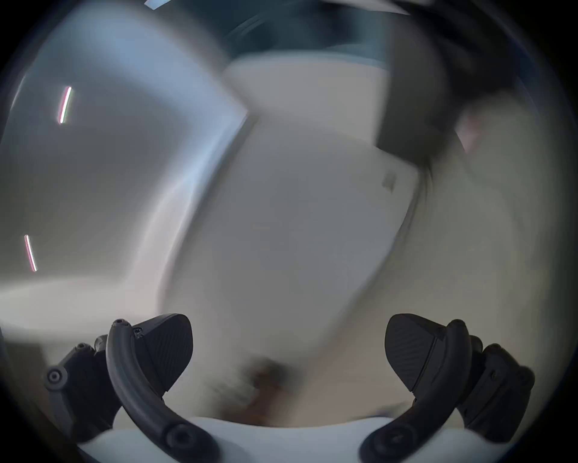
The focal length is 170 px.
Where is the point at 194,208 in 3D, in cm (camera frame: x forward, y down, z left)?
(169.9, -26.7, 104.6)

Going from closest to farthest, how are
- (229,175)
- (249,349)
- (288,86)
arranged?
(288,86), (249,349), (229,175)

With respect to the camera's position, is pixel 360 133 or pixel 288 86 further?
pixel 360 133

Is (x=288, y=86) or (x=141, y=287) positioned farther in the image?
(x=141, y=287)

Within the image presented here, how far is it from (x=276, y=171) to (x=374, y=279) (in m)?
1.33

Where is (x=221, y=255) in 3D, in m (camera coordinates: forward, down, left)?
(1.694, 0.240, 0.713)

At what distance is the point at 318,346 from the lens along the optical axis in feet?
4.29

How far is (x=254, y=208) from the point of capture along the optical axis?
1.65 m

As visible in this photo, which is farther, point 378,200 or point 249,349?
point 249,349

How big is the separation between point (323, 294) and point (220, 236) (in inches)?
46.83

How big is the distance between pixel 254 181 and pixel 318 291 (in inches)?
48.31

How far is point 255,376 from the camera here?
1.18 m

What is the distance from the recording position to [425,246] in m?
0.70

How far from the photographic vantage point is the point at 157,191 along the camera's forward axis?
57.72 inches

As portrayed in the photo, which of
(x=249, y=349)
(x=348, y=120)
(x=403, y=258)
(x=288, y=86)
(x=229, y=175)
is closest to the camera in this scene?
(x=403, y=258)

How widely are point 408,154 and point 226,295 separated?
7.128 feet

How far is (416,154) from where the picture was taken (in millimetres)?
1054

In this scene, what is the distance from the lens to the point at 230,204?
173.9cm

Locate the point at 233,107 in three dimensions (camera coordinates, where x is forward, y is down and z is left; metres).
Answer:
(1.431, -1.310, 0.590)

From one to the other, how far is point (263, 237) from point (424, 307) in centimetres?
136.2

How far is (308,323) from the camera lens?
1382 mm

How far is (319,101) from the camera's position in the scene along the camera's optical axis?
3.739 feet

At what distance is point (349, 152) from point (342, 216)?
2.066 ft
